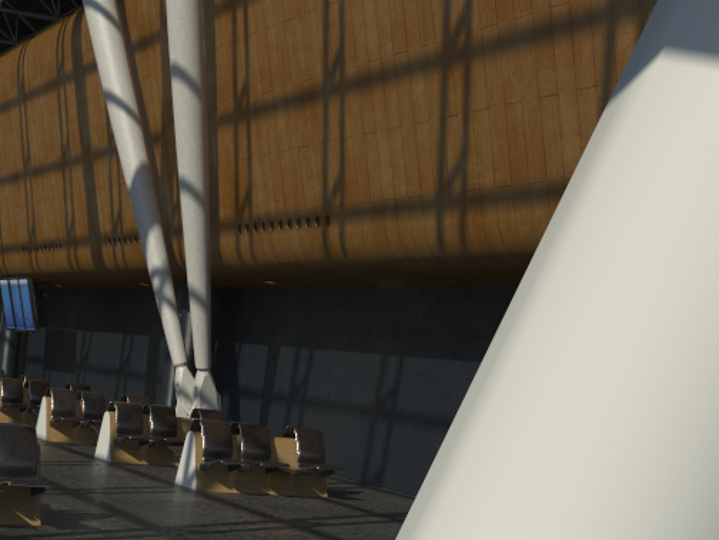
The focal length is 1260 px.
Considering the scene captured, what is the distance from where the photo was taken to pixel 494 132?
14.0 metres

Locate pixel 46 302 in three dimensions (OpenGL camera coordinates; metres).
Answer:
(-7.56, -0.77, -30.10)

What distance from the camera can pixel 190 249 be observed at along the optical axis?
19.9 metres

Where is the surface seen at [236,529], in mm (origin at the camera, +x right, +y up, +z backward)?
(-1216, -2551, -12208)

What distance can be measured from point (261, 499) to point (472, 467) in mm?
15034

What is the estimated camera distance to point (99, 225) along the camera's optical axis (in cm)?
2471

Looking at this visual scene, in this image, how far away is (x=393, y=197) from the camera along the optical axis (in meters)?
15.8

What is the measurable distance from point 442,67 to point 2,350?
73.7ft

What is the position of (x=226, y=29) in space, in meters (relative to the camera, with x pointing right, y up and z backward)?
(-2.00, 3.58, -19.08)

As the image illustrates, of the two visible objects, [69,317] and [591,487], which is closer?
[591,487]

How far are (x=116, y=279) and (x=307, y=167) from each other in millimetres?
9275

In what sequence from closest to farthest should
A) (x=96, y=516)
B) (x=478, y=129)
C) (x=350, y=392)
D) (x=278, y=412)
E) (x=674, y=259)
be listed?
(x=674, y=259) < (x=96, y=516) < (x=478, y=129) < (x=350, y=392) < (x=278, y=412)

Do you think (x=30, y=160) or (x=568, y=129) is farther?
(x=30, y=160)

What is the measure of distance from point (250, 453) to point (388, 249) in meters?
3.13

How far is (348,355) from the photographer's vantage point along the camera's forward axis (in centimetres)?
1991

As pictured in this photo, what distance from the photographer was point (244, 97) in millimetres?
18832

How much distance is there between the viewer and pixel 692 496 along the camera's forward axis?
1.41 ft

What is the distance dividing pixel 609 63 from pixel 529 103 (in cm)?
124

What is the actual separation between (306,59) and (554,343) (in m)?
17.0

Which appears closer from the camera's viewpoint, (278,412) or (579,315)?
(579,315)

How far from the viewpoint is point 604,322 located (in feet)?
1.49

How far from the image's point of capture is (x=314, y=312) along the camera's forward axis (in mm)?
21021

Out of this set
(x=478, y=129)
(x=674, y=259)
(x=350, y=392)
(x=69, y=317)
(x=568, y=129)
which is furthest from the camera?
(x=69, y=317)
